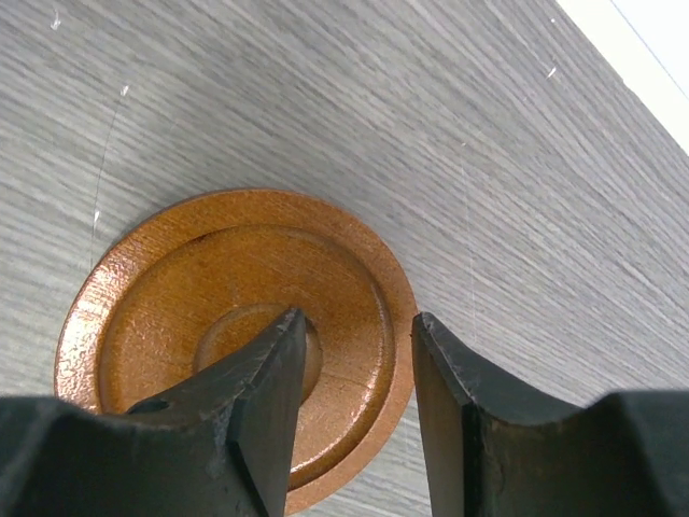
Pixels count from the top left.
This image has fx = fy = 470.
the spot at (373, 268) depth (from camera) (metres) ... 0.15
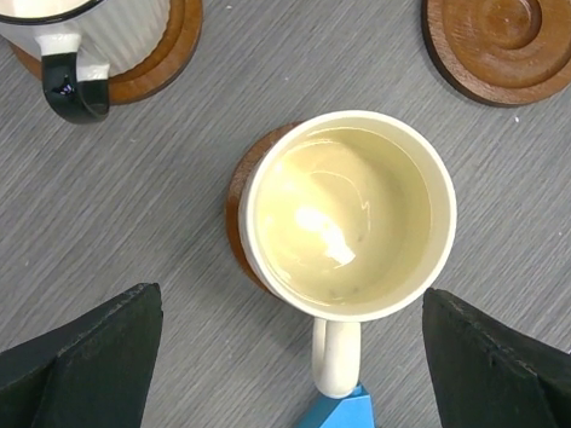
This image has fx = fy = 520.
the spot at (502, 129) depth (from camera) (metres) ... 0.33
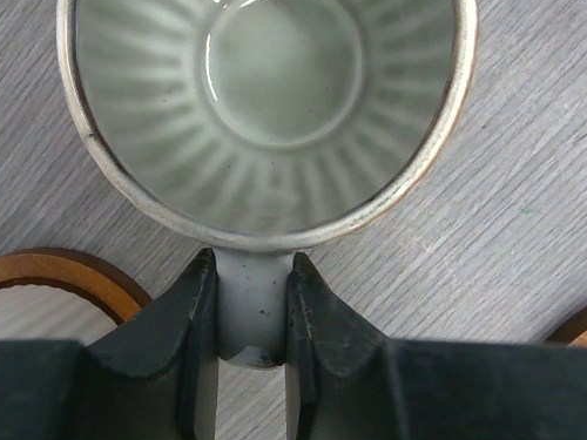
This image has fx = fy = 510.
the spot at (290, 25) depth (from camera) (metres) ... 0.13
